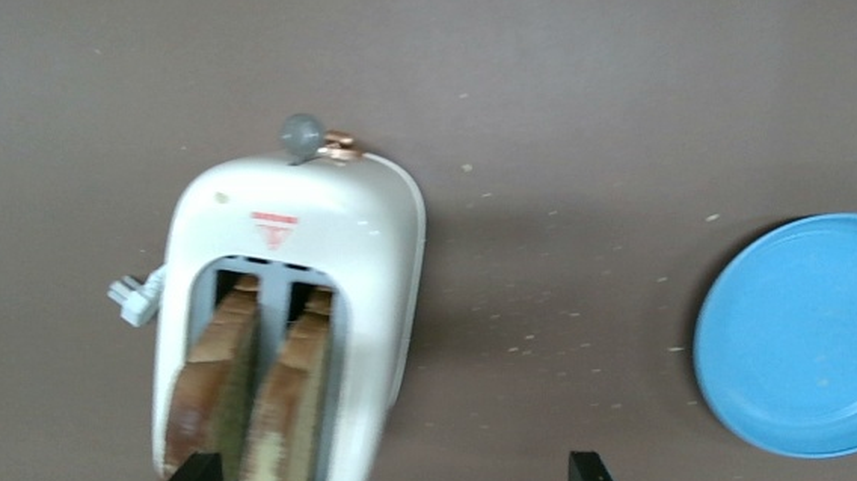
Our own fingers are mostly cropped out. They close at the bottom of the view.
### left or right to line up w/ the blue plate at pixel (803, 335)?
Right

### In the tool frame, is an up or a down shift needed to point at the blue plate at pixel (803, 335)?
Down

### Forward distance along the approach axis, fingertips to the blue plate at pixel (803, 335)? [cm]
About 29.9 cm

